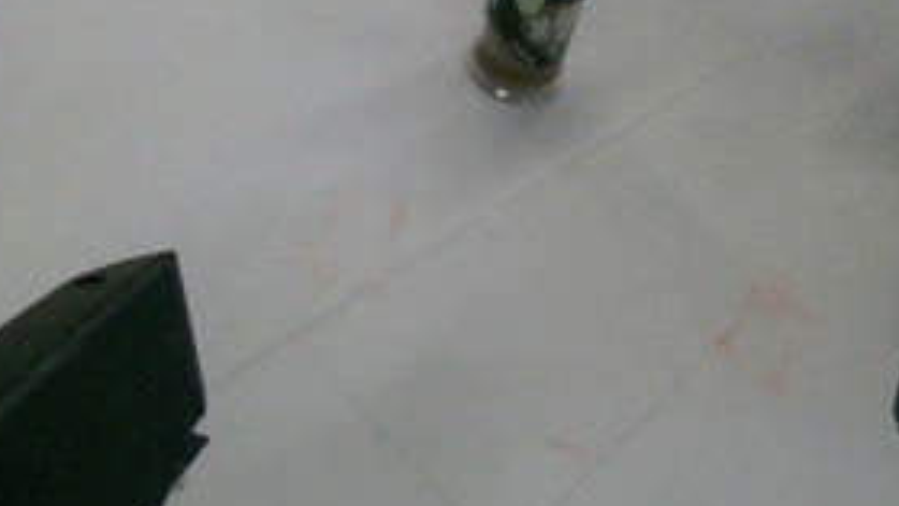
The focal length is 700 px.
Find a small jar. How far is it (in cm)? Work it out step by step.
Pixel: (526, 69)
Edges: (489, 12), (570, 35)
Size in the image = √((570 − 489)² + (35 − 12)²) = 84 px
Actual size ≈ 3.3 cm
Distance from the camera = focal length × actual size / size in the image = 700 × 3.3 / 84 = 27.5 cm
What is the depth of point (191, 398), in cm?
7.9
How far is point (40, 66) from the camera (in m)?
0.247
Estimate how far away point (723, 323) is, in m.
0.258
